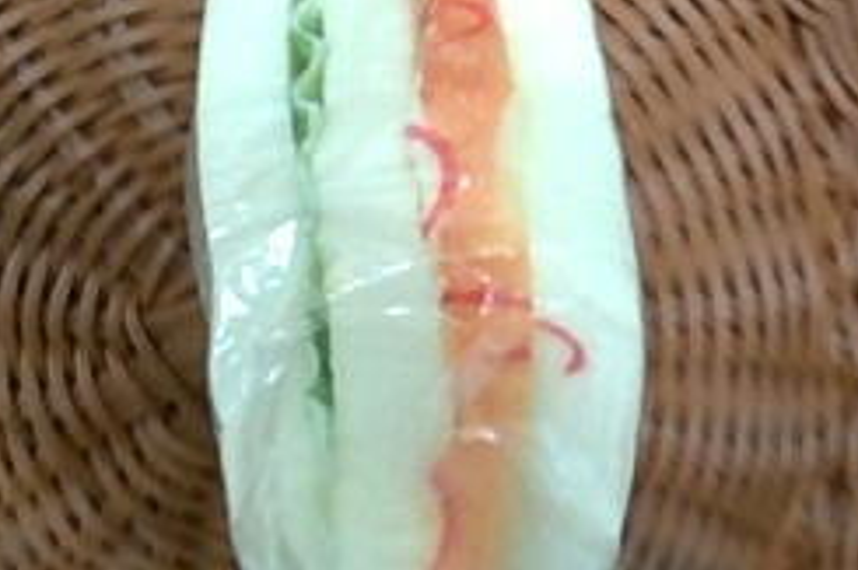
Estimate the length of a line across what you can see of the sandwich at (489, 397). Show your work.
True size ≈ 4.7 cm
Edge pixels: (214, 428), (642, 381)
Size in pixels = sqrt((642 - 214)^2 + (428 - 381)^2) = 431 px
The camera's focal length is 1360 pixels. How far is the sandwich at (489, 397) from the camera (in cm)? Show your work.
Distance = focal length * true size / size in pixels = 1360 * 4.7 / 431 = 14.8 cm
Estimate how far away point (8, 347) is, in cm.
24.0
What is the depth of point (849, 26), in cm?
23.4
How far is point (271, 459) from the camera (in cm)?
14.3
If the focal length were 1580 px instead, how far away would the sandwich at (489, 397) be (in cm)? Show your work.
Distance = focal length * true size / size in pixels = 1580 * 4.7 / 431 = 17.2 cm
